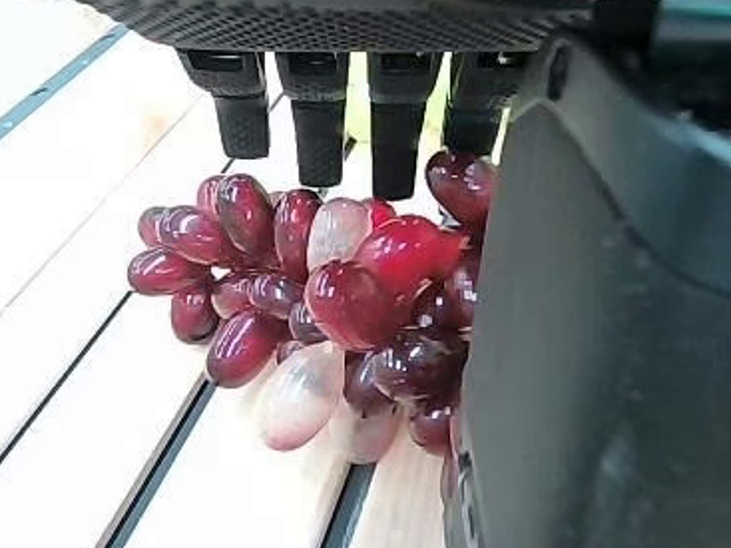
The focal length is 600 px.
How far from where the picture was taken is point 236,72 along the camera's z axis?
0.387ft

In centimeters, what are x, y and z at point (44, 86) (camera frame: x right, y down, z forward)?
(-16.1, -9.5, 29.5)

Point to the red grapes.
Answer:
[317,313]

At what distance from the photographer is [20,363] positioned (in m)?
0.239

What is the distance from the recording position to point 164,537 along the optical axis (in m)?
0.185

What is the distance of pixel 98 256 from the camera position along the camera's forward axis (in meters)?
0.279

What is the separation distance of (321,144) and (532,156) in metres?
0.095

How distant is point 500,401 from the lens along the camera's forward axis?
0.241 feet

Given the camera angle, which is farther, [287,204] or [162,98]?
[162,98]

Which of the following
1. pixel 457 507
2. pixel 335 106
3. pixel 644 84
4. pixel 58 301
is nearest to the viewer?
pixel 644 84

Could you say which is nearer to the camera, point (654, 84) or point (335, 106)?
point (654, 84)

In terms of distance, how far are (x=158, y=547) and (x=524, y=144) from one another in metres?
0.170

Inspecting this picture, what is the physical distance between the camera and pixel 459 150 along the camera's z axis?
0.515ft

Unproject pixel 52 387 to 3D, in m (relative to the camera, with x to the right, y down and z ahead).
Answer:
(-0.117, 0.042, 0.228)

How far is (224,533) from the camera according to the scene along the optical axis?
18.3 cm

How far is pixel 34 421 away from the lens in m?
0.218

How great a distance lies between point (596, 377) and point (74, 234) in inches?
11.38
